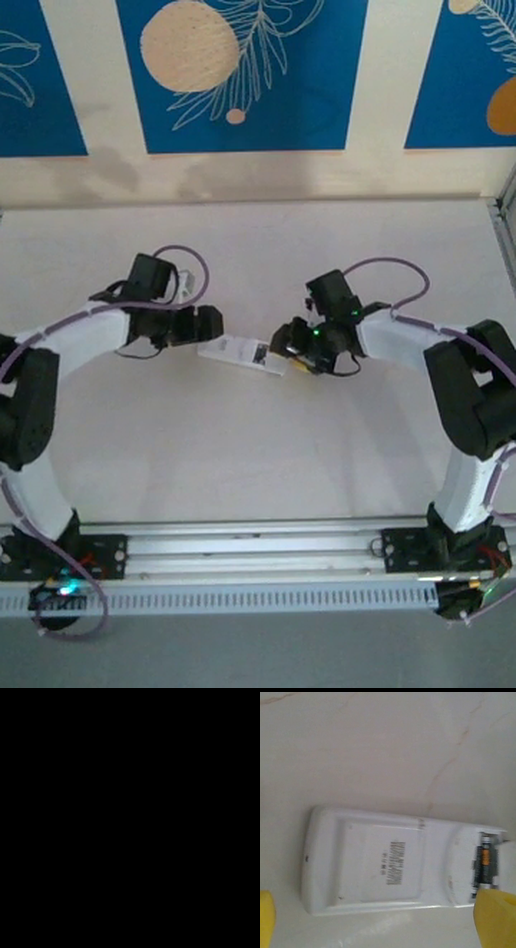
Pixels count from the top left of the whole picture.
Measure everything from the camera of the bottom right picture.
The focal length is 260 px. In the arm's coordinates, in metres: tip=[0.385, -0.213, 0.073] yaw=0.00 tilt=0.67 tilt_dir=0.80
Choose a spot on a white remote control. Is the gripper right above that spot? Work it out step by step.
White remote control: at (383, 862)
Going straight down, the gripper lands at: (337, 879)
Offset right in the image ≈ 0.026 m
Offset up in the image ≈ 0.005 m
Image right, in the arm's axes = (cos(yaw), sin(yaw)) = (cos(0.00), sin(0.00)) = (1.000, 0.000)
Image up, in the arm's axes = (-sin(yaw), cos(yaw)) = (0.000, 1.000)
Move = offset right * image right + offset up * image up = 0.026 * (1.000, 0.000) + 0.005 * (0.000, 1.000) = (0.026, 0.005) m
New position = tip + move = (0.385, -0.213) + (0.026, 0.005) = (0.411, -0.208) m
Length of the move = sqrt(0.026^2 + 0.005^2) = 0.026 m
Lined up (within 0.02 m)? 0.026 >= 0.02, so no
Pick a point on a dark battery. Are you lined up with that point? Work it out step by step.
Dark battery: at (483, 867)
Going straight down, the gripper lands at: (337, 879)
Offset right in the image ≈ 0.104 m
Offset up in the image ≈ -0.007 m (measured in the arm's xy plane; from this camera angle, the point appears above the landing spot)
Image right, in the arm's axes = (cos(yaw), sin(yaw)) = (cos(0.00), sin(0.00)) = (1.000, 0.000)
Image up, in the arm's axes = (-sin(yaw), cos(yaw)) = (0.000, 1.000)
Move = offset right * image right + offset up * image up = 0.104 * (1.000, 0.000) + (-0.007) * (0.000, 1.000) = (0.104, -0.007) m
New position = tip + move = (0.385, -0.213) + (0.104, -0.007) = (0.489, -0.220) m
Length of the move = sqrt(0.104^2 + (-0.007)^2) = 0.104 m
Lined up (within 0.02 m)? 0.104 >= 0.02, so no
